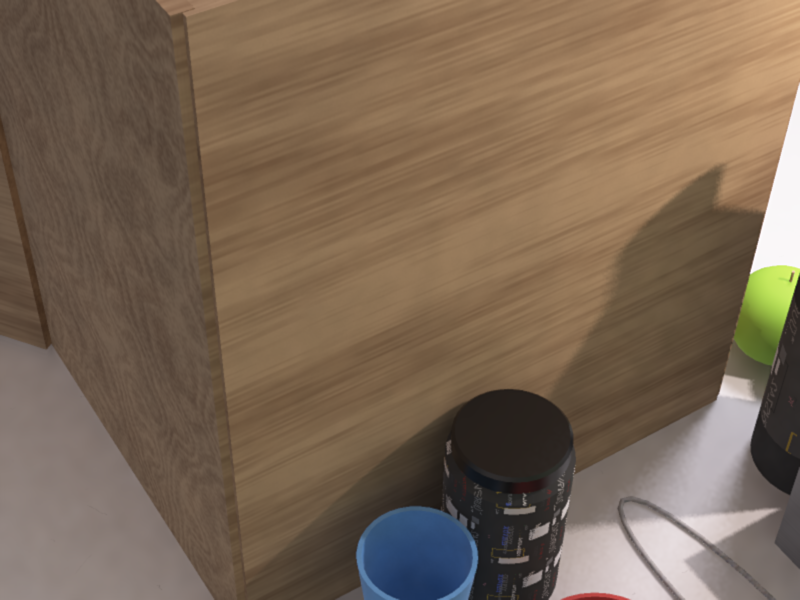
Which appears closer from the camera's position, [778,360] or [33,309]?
[778,360]

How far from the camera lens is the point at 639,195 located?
2.782 feet

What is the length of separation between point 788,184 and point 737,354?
22.5 centimetres

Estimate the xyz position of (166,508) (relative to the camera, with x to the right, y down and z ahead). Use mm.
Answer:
(-159, 142, 962)

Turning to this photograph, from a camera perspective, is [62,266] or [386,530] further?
[62,266]

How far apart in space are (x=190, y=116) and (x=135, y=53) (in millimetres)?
47

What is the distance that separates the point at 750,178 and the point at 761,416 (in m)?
0.19

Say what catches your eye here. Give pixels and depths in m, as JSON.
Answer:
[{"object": "jar", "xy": [511, 490], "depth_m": 0.833}]

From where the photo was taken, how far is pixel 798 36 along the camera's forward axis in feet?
2.75

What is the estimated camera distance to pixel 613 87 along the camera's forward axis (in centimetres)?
77.1

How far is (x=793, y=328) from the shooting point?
933 millimetres

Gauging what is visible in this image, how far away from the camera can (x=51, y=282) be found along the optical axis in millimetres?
1012

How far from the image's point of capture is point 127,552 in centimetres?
96.5

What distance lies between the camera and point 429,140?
2.343ft

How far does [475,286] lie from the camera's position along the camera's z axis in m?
0.81

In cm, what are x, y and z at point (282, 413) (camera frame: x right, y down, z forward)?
(-6.5, 6.3, 78.5)

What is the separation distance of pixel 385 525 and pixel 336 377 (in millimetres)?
121

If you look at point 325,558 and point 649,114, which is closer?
point 649,114
